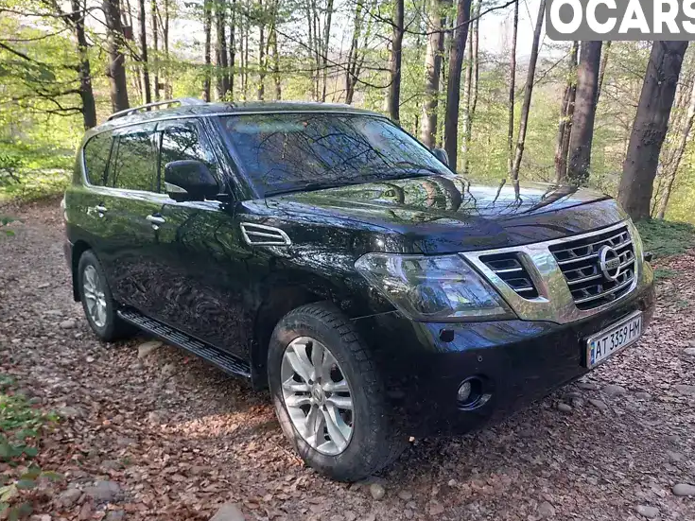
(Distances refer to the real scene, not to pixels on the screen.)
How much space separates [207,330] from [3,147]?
38.1 feet

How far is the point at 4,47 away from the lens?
989 cm

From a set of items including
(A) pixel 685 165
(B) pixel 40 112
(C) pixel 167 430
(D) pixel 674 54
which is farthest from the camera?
(A) pixel 685 165

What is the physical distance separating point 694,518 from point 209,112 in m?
3.44

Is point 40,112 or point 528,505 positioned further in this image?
point 40,112

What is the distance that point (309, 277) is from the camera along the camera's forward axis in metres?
2.56

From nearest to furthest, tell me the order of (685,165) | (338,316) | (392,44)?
(338,316) < (392,44) < (685,165)

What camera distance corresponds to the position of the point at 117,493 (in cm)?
253

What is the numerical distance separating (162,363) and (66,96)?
1315cm

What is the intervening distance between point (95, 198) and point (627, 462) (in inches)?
173

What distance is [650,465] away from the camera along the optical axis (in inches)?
109

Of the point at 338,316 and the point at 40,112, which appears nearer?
the point at 338,316

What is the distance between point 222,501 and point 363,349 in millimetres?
1028

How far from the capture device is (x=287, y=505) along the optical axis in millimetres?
2514

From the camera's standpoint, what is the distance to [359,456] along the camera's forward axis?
2443 mm

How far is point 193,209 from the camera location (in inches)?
131

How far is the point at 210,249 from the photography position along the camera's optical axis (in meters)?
3.17

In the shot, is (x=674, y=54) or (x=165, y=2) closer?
(x=674, y=54)

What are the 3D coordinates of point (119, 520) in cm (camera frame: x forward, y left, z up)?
(232, 101, -116)

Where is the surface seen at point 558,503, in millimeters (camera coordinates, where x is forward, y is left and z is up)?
(2480, -1001, -1153)

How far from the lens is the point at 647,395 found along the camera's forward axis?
354 centimetres

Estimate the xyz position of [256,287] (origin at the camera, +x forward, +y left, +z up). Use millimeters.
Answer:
(2876, 499, -151)

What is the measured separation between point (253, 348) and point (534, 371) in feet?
5.01
